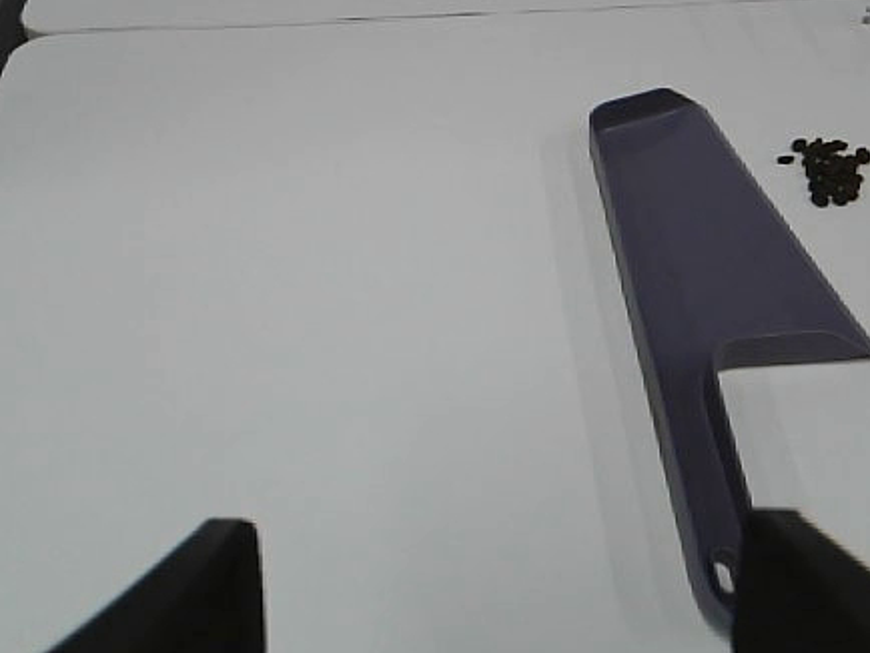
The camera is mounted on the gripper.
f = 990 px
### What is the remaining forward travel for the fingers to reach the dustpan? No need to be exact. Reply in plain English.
It's 38 cm.

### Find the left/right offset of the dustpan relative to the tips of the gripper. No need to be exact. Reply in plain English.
About 12 cm right, I think.

